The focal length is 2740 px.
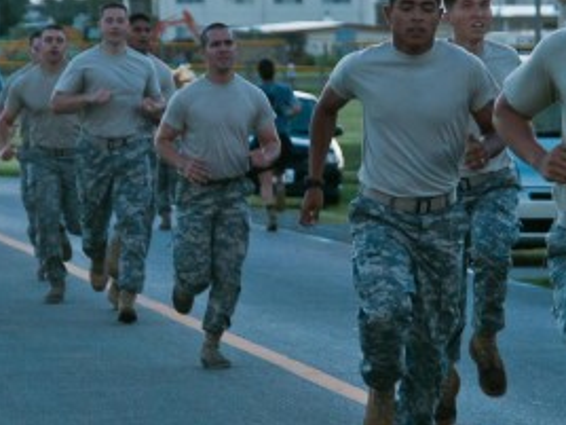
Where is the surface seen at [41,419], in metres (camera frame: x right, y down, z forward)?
(-1.13, 0.97, 12.82)

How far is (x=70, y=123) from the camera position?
20.8 m

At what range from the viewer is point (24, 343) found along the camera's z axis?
54.6 feet

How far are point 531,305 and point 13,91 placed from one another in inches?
171

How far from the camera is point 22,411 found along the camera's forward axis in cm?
1317

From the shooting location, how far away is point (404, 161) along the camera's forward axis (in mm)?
10638

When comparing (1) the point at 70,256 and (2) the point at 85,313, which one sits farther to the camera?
(1) the point at 70,256

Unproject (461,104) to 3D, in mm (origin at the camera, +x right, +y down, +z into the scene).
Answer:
(695, -419, 10675)

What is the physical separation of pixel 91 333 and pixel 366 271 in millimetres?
6912

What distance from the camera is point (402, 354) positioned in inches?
418

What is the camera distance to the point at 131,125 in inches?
733

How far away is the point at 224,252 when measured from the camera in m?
15.7

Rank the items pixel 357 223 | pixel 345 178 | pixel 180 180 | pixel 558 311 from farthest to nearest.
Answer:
pixel 345 178 > pixel 180 180 > pixel 357 223 > pixel 558 311

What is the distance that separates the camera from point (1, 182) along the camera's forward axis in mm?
42582

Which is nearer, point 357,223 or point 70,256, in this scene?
point 357,223

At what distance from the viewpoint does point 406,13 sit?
417 inches

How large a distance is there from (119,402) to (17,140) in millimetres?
9330

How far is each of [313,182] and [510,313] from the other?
25.1 ft

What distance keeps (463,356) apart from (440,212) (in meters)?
5.09

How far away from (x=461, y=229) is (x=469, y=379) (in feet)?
12.2

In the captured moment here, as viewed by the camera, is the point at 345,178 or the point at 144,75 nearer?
the point at 144,75

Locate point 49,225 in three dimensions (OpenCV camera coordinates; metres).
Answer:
(-1.72, 0.09, 20.27)

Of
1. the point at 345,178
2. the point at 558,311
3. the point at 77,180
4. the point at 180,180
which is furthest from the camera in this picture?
the point at 345,178
